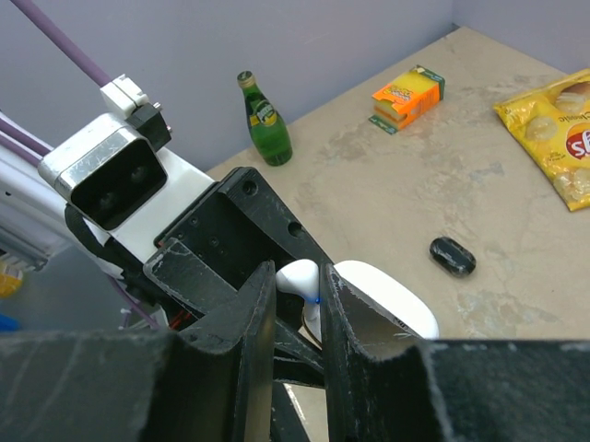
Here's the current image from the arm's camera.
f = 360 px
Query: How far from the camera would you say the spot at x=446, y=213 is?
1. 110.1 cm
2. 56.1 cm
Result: 2. 56.1 cm
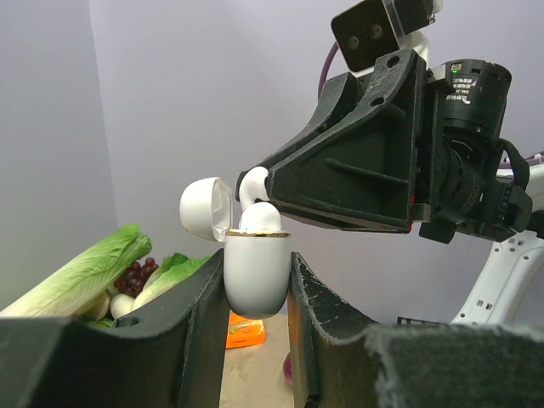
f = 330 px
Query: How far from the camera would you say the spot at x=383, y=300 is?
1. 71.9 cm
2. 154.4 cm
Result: 1. 71.9 cm
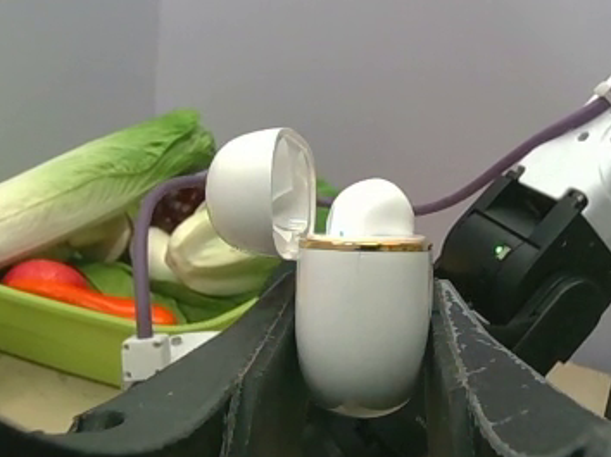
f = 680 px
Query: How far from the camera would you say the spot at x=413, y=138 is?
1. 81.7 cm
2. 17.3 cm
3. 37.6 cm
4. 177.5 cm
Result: 1. 81.7 cm
